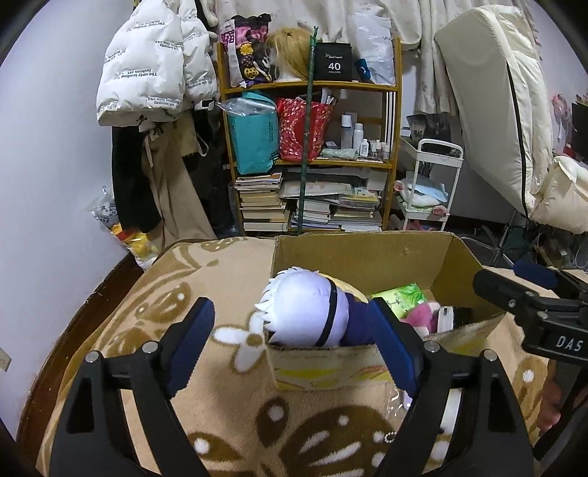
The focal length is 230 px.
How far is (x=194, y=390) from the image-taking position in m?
0.201

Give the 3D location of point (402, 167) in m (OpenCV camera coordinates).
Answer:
(0.492, -0.320, 0.882)

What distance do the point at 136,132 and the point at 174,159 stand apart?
0.208 m

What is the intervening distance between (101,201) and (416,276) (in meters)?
1.128

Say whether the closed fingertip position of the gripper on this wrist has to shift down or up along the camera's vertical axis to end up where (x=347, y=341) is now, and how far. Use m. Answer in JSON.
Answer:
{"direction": "down", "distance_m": 0.049}

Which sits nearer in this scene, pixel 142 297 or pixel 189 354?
pixel 189 354

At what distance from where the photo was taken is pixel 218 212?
1080 millimetres

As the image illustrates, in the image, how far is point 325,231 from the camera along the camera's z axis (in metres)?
1.034

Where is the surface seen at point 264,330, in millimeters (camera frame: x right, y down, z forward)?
(-19, 66, 153)

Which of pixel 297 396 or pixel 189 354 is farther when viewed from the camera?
pixel 297 396

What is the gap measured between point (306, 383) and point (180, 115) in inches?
38.26

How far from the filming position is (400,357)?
0.068m

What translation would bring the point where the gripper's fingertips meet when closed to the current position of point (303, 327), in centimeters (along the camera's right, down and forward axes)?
(0.9, 3.0, 2.6)

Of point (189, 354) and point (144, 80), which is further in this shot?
point (144, 80)

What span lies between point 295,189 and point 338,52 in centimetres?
61.1

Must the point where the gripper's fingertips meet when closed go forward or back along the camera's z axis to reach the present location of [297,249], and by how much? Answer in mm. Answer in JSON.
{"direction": "forward", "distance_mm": 135}

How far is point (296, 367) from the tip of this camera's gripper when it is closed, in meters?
0.074

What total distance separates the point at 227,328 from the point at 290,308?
0.158 metres

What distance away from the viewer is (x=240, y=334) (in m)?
0.269

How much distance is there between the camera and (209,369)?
225 millimetres

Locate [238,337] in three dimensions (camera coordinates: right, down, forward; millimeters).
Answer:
(-67, 126, 265)

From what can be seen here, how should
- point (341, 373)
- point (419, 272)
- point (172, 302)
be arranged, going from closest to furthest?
point (341, 373)
point (419, 272)
point (172, 302)

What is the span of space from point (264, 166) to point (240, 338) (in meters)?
0.731

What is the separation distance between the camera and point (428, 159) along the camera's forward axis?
0.631 m

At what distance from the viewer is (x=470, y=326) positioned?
0.137 meters

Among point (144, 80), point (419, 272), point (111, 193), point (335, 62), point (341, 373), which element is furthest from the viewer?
point (111, 193)

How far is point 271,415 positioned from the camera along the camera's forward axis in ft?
0.598
